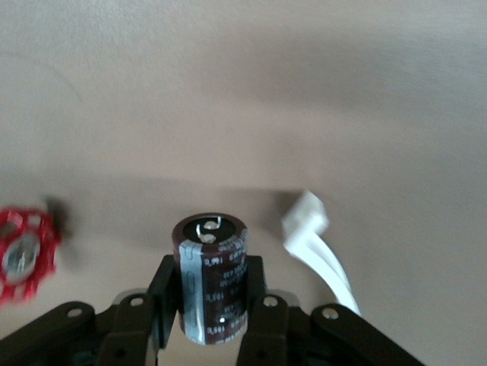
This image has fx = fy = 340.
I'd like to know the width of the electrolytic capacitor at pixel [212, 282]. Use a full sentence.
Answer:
Measured across, the electrolytic capacitor at pixel [212, 282] comes to 25 mm.
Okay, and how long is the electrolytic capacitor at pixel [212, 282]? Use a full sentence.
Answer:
Taking its longest dimension, the electrolytic capacitor at pixel [212, 282] measures about 51 mm.
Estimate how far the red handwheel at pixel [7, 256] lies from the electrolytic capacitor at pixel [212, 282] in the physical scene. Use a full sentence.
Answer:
A string stretched from the electrolytic capacitor at pixel [212, 282] to the red handwheel at pixel [7, 256] would measure 111 mm.
